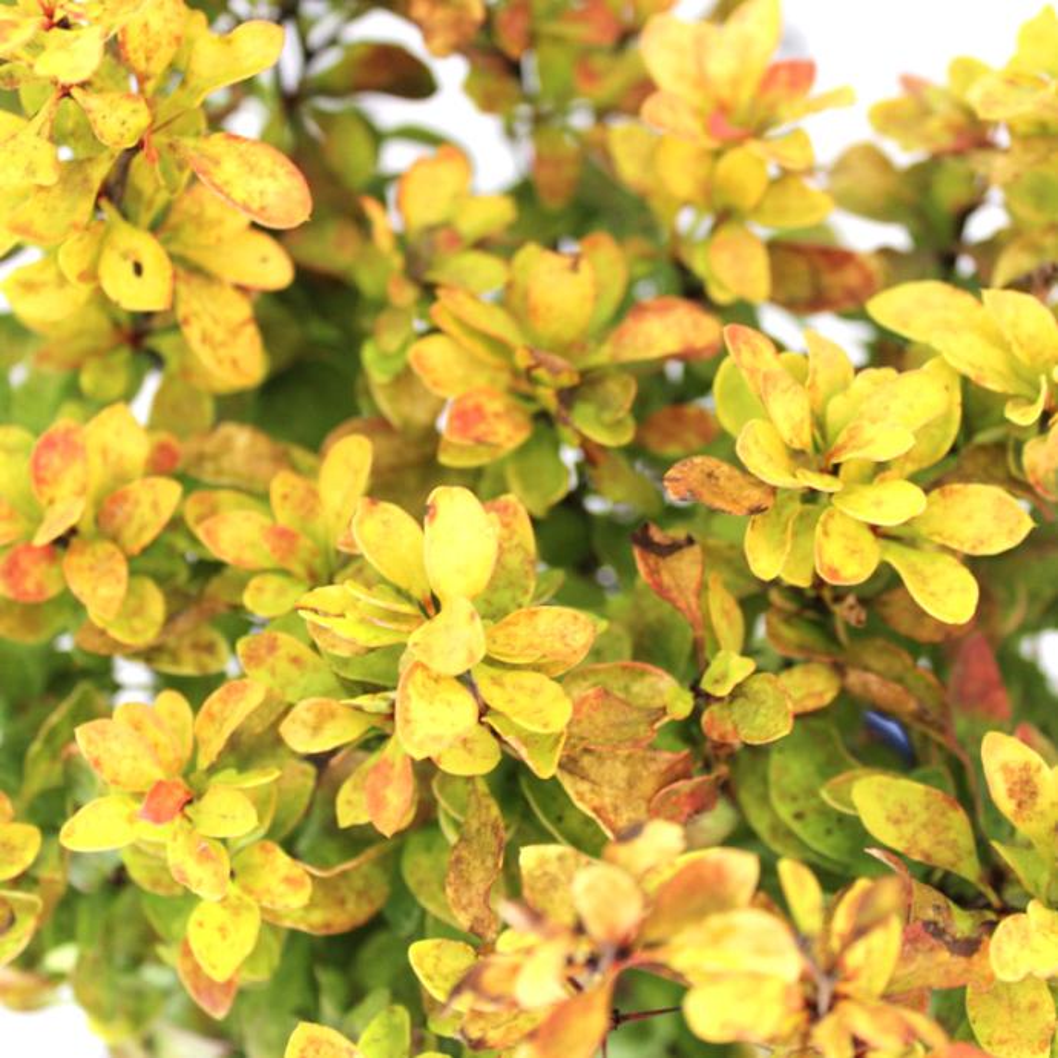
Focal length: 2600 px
Side to side, the width of the yellow-green leaf at x=919, y=822 is about 0.4 inches.
The rosette of leaves at x=847, y=474 has a width of 1.9 inches.
The maximum extent of the red-tinged leaf at x=477, y=864 is roughly 0.9 inches.
A grasp on the red-tinged leaf at x=477, y=864 requires a jaw opening of about 0.3 inches.
The estimate for the length of the yellow-green leaf at x=919, y=822 is 0.9 inches.
From where the picture was taken, the red-tinged leaf at x=477, y=864 is about 15.1 inches away.
